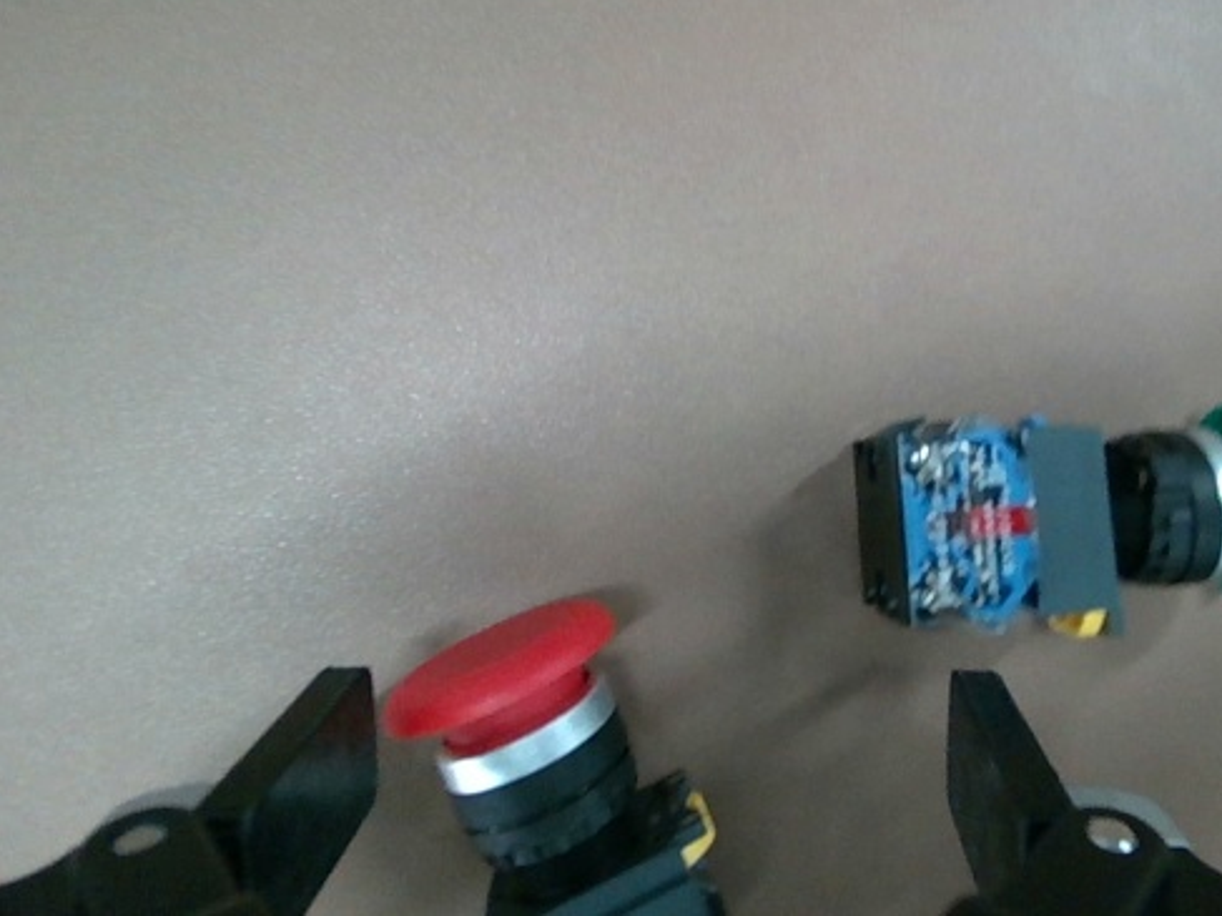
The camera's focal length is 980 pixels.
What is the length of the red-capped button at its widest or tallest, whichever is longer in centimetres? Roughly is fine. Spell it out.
Four centimetres.

